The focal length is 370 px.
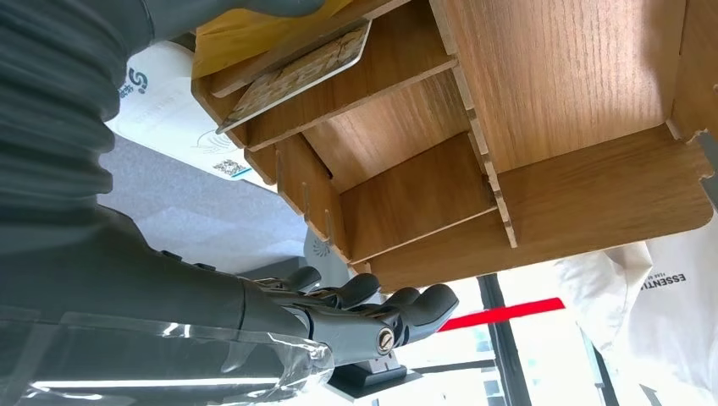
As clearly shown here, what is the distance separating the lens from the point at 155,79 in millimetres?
198

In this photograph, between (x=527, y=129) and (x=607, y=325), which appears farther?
(x=607, y=325)

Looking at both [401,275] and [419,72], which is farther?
[401,275]

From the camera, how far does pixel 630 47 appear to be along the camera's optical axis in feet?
0.56

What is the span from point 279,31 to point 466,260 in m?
0.17

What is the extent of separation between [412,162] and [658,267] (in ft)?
2.31

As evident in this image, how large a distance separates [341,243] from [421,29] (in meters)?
0.14

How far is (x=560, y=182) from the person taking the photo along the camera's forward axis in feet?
0.71

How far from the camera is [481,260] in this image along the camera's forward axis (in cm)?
22.4

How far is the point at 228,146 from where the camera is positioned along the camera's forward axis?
0.26 metres

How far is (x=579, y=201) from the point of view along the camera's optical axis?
0.679ft

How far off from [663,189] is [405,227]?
0.449ft

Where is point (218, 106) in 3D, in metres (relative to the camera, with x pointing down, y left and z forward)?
(-0.044, 0.060, 0.156)

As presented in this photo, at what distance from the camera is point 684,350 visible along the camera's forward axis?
2.067ft

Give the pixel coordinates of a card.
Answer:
(296, 77)

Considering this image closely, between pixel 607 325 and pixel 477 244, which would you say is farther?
pixel 607 325

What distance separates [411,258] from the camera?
247 mm

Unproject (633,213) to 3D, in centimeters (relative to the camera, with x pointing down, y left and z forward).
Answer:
(0.3, -14.7, 19.3)
